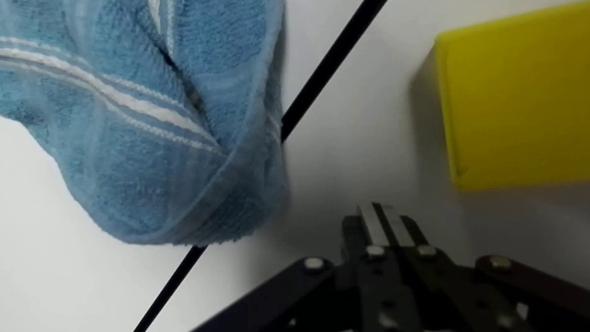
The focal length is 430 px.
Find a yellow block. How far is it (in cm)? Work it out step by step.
Position in the image: (536, 71)
Endpoints: (533, 12), (550, 182)
Size in the image = sqrt((550 - 533)**2 + (182 - 12)**2) = 171 px
Real size ~ 5.3 cm
Distance = focal length * real size / size in the image = 430 * 5.3 / 171 = 13.3 cm
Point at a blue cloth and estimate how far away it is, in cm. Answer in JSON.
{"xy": [110, 46], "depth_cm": 15.4}
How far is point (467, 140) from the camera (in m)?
0.141
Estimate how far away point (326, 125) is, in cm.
19.9
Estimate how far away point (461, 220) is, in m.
0.190
